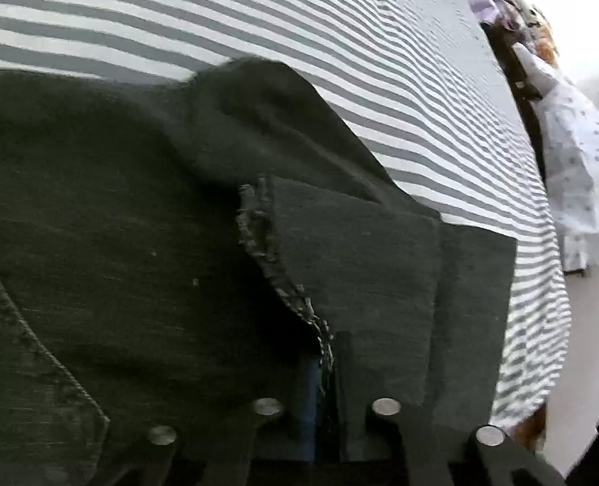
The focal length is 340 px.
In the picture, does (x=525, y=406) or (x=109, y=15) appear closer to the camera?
(x=109, y=15)

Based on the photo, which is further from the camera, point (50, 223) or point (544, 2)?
point (544, 2)

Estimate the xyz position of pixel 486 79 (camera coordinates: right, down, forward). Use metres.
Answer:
(0.378, -0.343, 0.560)

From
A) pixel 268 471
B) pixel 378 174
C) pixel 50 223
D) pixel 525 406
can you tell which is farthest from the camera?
pixel 525 406

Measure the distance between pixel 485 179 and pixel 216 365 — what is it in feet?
1.226

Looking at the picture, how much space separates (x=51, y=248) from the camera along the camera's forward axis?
0.093 meters

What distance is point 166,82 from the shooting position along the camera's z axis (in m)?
0.135

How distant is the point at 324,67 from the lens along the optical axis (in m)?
0.210

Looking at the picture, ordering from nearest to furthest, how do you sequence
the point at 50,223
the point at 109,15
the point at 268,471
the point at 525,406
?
the point at 268,471
the point at 50,223
the point at 109,15
the point at 525,406

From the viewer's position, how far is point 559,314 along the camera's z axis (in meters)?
0.539

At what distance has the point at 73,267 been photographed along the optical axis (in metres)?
0.097

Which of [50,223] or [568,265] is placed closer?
[50,223]

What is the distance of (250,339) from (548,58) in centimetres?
222.3

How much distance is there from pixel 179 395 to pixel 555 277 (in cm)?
71.8

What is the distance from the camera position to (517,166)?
501mm

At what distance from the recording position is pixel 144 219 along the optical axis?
11.8cm

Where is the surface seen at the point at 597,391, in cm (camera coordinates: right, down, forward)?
(174.0, 88.0, 125.9)

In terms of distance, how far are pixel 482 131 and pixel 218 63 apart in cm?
40.5

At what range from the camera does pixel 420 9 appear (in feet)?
1.347

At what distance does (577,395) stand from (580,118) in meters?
1.601

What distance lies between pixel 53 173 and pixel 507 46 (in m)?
2.162

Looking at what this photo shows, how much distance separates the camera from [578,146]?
3.809ft

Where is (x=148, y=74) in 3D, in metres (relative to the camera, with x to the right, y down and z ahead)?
(-0.070, -0.077, 0.130)
